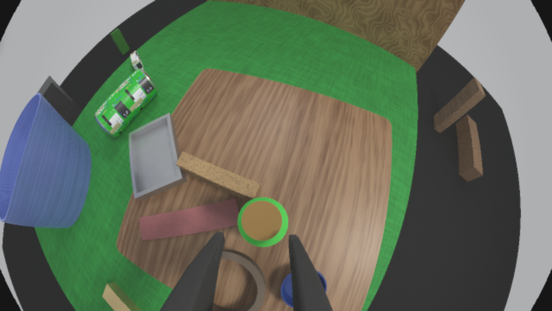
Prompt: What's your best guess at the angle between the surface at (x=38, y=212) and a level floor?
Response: 85°

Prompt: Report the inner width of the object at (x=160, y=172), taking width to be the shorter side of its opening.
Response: 2.9 inches

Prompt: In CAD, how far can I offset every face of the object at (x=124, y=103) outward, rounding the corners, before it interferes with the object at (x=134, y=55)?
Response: 3.2 inches

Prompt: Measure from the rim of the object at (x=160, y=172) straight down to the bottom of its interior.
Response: 0.4 inches

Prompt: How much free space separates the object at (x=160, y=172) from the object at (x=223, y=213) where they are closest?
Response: 1.0 inches

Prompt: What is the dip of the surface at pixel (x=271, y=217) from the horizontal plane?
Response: 0°

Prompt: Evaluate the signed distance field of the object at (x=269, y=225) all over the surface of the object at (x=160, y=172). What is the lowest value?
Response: 3.9 inches

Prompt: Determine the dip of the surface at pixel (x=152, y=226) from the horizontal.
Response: 0°

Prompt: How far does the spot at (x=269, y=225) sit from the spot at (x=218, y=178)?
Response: 3.7 inches

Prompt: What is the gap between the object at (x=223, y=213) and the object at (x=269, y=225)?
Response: 0.2 inches

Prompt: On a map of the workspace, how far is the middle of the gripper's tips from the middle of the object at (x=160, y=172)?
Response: 7.8 inches

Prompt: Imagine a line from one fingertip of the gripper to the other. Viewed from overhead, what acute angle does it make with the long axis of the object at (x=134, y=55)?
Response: 51°

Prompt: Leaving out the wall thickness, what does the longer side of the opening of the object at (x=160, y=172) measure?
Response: 4.1 inches

